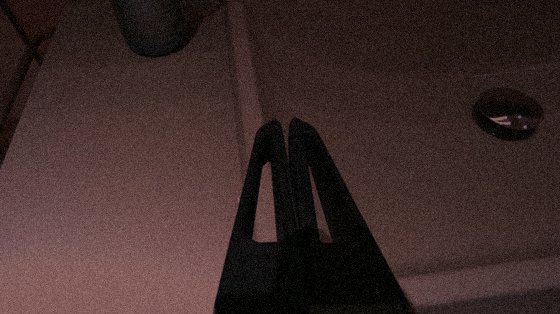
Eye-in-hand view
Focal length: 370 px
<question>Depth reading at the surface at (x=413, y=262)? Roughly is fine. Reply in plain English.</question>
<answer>I'd estimate 13 inches.</answer>
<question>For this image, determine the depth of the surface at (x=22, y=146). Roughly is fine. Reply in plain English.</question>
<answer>Somewhere near 13 inches.</answer>
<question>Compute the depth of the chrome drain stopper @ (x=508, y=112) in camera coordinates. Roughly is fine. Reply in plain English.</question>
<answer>Looks like 17 inches.</answer>
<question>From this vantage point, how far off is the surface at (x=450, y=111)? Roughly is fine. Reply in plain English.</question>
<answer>Close to 18 inches.</answer>
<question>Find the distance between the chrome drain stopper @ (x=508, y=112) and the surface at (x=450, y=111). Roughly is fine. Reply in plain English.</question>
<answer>roughly 2 inches</answer>
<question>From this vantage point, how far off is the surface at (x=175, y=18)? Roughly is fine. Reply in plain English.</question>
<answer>Its depth is about 16 inches.</answer>
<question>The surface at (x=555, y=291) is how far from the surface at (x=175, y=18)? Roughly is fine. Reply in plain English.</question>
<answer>~16 inches</answer>
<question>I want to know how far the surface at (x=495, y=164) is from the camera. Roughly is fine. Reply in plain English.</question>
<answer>Its depth is about 16 inches.</answer>
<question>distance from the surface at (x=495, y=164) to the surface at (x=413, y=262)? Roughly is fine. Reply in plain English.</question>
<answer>The distance is about 6 inches.</answer>
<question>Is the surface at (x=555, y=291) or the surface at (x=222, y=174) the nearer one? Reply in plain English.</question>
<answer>Closer: the surface at (x=555, y=291)</answer>
